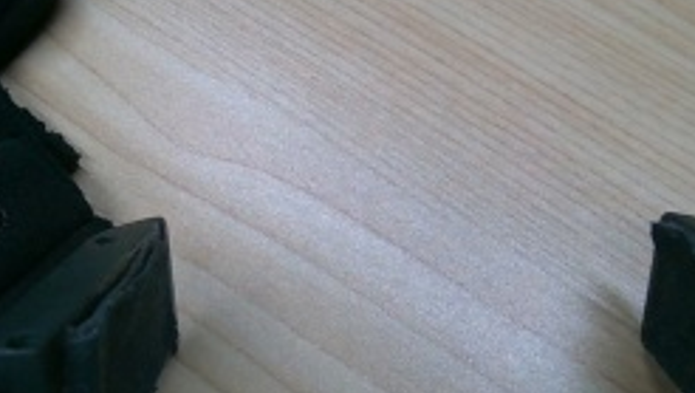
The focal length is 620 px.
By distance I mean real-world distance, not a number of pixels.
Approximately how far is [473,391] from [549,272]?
0.086ft

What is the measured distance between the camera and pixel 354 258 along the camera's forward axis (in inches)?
4.36

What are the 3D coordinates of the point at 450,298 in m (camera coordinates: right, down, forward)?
(0.018, 0.018, 0.107)

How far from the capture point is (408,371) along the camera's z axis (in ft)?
0.330

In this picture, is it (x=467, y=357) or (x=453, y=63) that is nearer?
(x=467, y=357)

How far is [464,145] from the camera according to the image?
0.403 feet

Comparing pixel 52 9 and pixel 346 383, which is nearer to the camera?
pixel 346 383

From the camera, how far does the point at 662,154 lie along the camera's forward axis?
12.2 cm

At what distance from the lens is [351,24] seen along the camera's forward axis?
13.9cm

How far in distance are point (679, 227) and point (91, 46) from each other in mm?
120

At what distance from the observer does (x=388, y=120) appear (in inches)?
4.95

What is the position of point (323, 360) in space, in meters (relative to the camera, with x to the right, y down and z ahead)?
(-0.004, 0.027, 0.102)

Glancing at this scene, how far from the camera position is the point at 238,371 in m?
0.101

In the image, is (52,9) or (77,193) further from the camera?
(52,9)

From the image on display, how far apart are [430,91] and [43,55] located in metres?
0.084

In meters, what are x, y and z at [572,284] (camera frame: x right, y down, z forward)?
(0.040, 0.016, 0.108)

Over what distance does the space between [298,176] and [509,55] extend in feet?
0.181

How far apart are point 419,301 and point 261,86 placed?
5.7 cm

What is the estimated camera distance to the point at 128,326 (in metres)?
0.073

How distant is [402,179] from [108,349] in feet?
0.219

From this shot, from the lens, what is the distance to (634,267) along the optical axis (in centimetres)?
11.0
